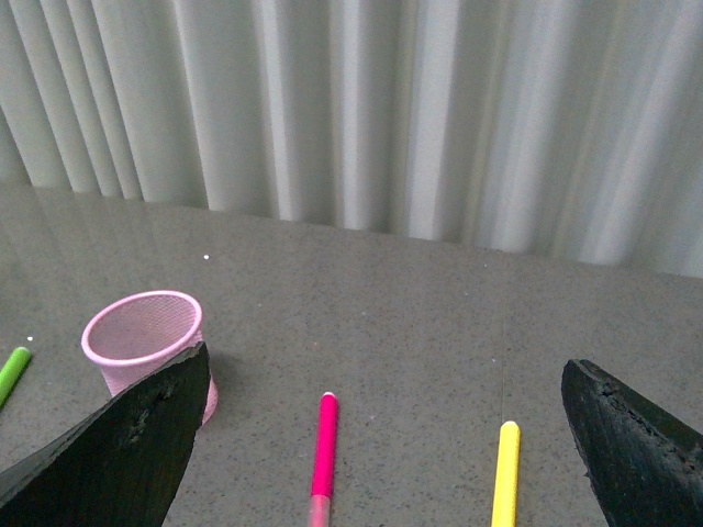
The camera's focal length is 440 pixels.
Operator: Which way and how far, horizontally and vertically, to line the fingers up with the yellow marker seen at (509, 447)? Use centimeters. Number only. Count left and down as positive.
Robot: -11.8, 22.8
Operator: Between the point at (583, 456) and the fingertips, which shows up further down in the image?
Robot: the point at (583, 456)
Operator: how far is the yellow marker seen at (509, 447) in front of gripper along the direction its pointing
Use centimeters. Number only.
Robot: 15.4
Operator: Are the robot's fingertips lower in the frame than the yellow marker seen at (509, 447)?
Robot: no
